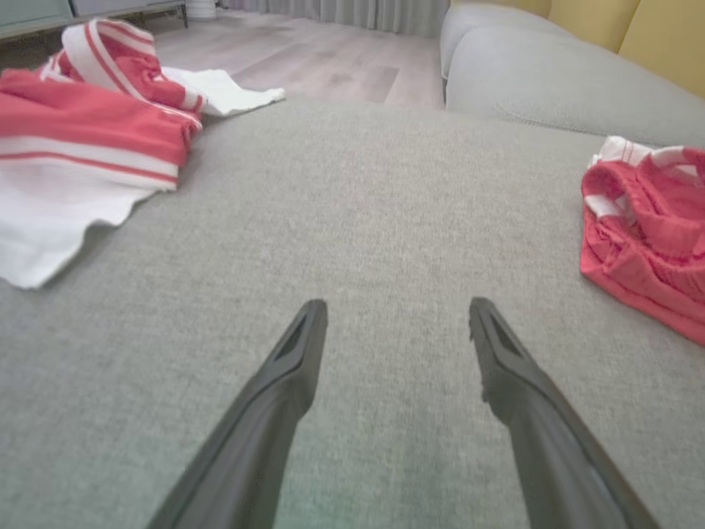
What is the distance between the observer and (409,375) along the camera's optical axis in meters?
0.137

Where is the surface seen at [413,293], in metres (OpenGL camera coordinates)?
(0.028, -0.013, -0.165)

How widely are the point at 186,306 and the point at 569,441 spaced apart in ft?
0.494

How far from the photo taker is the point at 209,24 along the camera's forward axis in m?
2.682

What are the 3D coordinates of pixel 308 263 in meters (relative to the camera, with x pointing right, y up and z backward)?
(-0.021, 0.000, -0.179)

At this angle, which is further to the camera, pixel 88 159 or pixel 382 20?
pixel 382 20

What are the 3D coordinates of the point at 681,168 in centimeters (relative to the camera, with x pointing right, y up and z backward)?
(19.5, 5.8, -19.0)

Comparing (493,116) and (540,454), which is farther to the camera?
(493,116)

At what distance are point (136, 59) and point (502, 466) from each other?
33.7 cm

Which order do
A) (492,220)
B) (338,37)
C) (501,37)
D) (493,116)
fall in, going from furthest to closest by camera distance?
(338,37), (501,37), (493,116), (492,220)

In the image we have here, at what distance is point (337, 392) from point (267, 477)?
0.067 m

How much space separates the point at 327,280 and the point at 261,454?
109 millimetres

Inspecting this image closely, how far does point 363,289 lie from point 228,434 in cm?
10.5

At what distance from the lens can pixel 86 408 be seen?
0.435 ft

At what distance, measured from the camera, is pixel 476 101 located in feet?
2.281

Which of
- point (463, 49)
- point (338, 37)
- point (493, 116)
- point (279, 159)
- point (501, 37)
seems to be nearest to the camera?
point (279, 159)

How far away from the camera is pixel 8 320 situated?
15.7cm

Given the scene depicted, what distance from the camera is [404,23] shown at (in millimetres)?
3136

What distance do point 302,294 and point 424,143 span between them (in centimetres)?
18.2

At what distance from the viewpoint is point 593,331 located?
0.149 metres

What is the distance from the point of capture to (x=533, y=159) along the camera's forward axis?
0.274 m

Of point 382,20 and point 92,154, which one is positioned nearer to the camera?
point 92,154

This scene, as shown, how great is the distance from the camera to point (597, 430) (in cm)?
12.0
